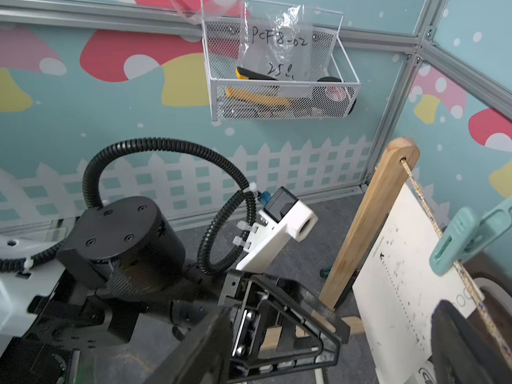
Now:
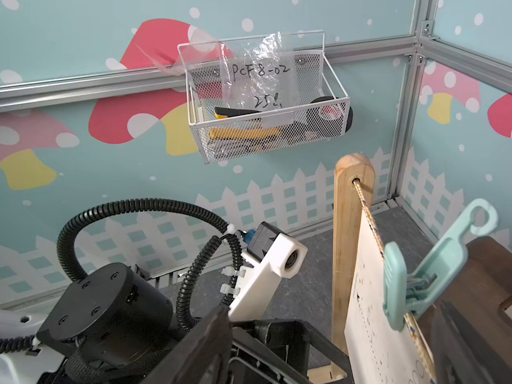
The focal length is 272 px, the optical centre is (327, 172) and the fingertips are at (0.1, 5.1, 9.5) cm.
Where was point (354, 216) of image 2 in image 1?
[390, 189]
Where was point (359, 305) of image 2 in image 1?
[383, 262]
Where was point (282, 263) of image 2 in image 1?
[299, 226]
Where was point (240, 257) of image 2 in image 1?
[255, 214]
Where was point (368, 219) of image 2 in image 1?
[413, 191]
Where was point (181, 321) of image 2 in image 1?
[201, 262]
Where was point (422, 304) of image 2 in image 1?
[467, 256]
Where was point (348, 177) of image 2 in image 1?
[399, 156]
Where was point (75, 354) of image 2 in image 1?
[109, 275]
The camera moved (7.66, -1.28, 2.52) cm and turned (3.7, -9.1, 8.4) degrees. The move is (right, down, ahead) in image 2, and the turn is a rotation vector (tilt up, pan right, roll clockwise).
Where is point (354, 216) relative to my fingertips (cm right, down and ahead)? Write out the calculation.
Same point in image 1: (390, 189)
Lens distortion: small
Corrected for the turn = (390, 189) rotated by (-3.7, 9.1, -8.4) degrees = (441, 195)
Disparity in x = 441 - 354 = 87 px
Pixels from centre = 441 - 327 = 114 px
Depth = (focal length * move right - pixels from centre * move ahead) / disparity = (272 * 7.66 - 114 * 2.52) / 87 = (2083.52 - 287.28) / 87 = 1796.24 / 87 = 20.6 cm
Right of the camera ≈ 2.1 cm
Down from the camera ≈ 3.1 cm
Offset = (right, down, depth) - fingertips = (2.1, 3.1, 20.6) - (0.1, 5.1, 9.5) = (2.0, -2.0, 11.1) cm
Would closing now pinch that exact spot? no
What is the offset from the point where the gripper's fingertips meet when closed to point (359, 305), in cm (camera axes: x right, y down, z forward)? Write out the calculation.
Same point in image 1: (383, 262)
Lens distortion: small
Corrected for the turn = (383, 262) rotated by (-3.7, 9.1, -8.4) degrees = (447, 274)
Disparity in x = 447 - 359 = 88 px
Pixels from centre = 447 - 327 = 120 px
Depth = (focal length * move right - pixels from centre * move ahead) / disparity = (272 * 7.66 - 120 * 2.52) / 88 = (2083.52 - 302.4) / 88 = 1781.12 / 88 = 20.2 cm
Right of the camera ≈ 2.4 cm
Down from the camera ≈ 9.2 cm
Offset = (right, down, depth) - fingertips = (2.4, 9.2, 20.2) - (0.1, 5.1, 9.5) = (2.3, 4.1, 10.7) cm
Would closing now pinch that exact spot? no
